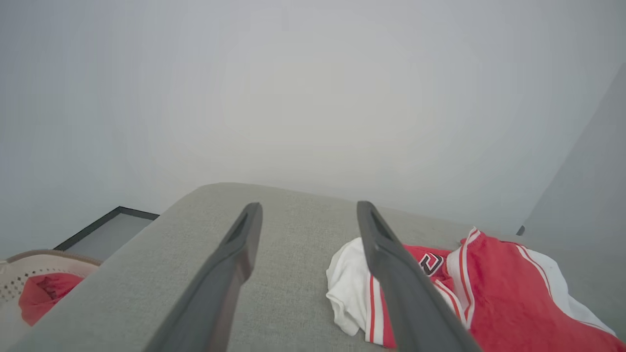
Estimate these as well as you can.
The garment at (489, 288) — depth (inches)? Roughly is fine. Number only. 10
Camera-wise, the point at (536, 327) or the point at (472, 127), which is closer? point at (536, 327)
Find the distance between the point at (66, 63) and the camera. [inches] Roughly is fine. Number only. 23
Roughly how far is the point at (521, 69) from the garment at (489, 288) in the actual scene (inches)? Roughly is fine. Number only. 21
What's the straight distance from the point at (557, 55) over to the point at (442, 211) (inches)? Roughly is fine. Number only. 19
What depth does the camera see the point at (227, 38) at (inches)? Roughly is fine. Number only. 21
Determine whether the point at (442, 211) is positioned farther from the camera than the point at (557, 55). yes
Tell me how far into the scene the point at (521, 69) sits, measured from the camera. [inches] Roughly is fine. Number only. 21
